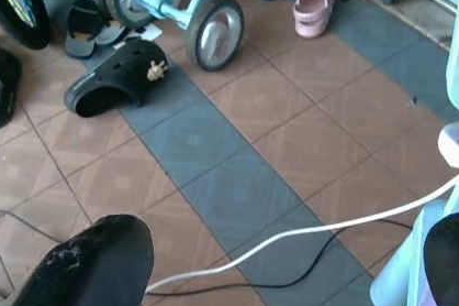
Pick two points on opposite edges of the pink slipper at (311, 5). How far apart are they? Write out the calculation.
True size ≈ 9.8 cm
Endpoints: (295, 1), (331, 11)
Size in the image = √((331 − 295)² + (11 − 1)²) = 37 px
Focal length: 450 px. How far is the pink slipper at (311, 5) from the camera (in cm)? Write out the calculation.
Depth = focal length × true size / size in the image = 450 × 9.8 / 37 = 119.2 cm
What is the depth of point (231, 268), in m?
0.90
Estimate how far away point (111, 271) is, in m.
0.08
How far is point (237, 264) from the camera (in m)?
0.90
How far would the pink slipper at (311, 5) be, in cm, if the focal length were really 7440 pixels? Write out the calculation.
Depth = focal length × true size / size in the image = 7440 × 9.8 / 37 = 1970.6 cm
